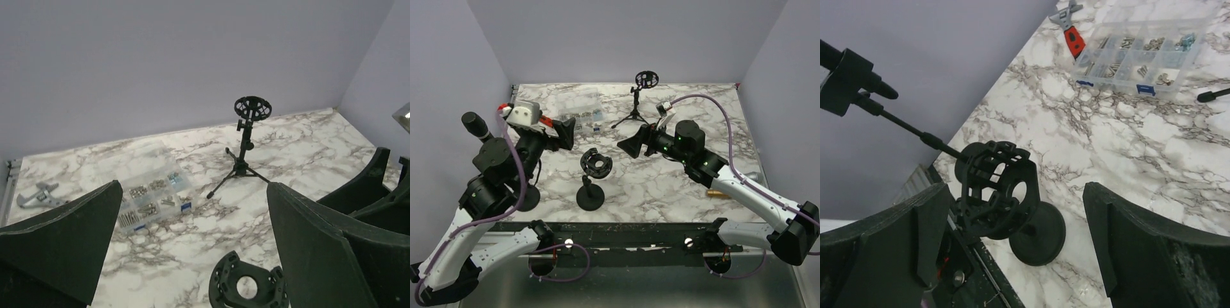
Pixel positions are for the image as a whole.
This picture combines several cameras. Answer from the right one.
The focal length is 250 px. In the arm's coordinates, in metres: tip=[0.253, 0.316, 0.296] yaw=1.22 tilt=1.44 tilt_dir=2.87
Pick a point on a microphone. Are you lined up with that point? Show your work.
Microphone: pixel (831, 57)
Spot straight below the gripper: (1128, 257)
Offset right in the picture ≈ -0.272 m
Offset up in the picture ≈ 0.241 m
Picture right, in the arm's axes = (cos(yaw), sin(yaw)) = (cos(1.22), sin(1.22)) = (0.344, 0.939)
Picture up, in the arm's axes = (-sin(yaw), cos(yaw)) = (-0.939, 0.344)
Move = offset right × picture right + offset up × picture up = -0.272 × (0.344, 0.939) + 0.241 × (-0.939, 0.344) = (-0.320, -0.173) m
New position = tip + move = (0.253, 0.316) + (-0.320, -0.173) = (-0.067, 0.143) m
Length of the move = √((-0.320)² + (-0.173)²) = 0.364 m
Lined up (within 0.02 m)? 0.364 ≥ 0.02, so no
